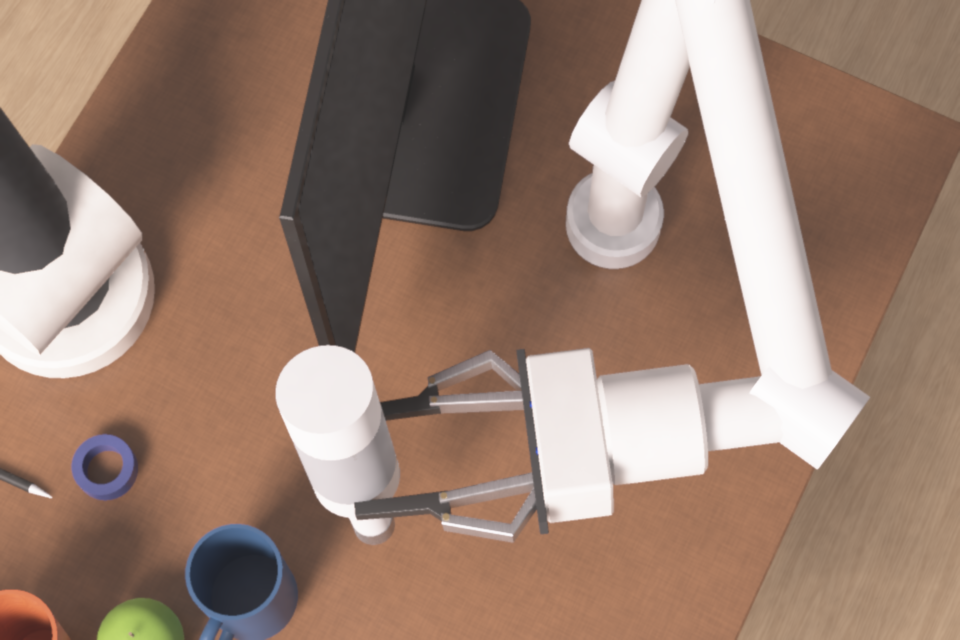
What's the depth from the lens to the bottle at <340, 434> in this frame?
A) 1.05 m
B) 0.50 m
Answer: A
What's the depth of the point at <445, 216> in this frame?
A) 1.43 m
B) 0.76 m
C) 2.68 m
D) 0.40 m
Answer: A
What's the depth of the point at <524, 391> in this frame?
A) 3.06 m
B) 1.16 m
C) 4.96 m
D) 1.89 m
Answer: B
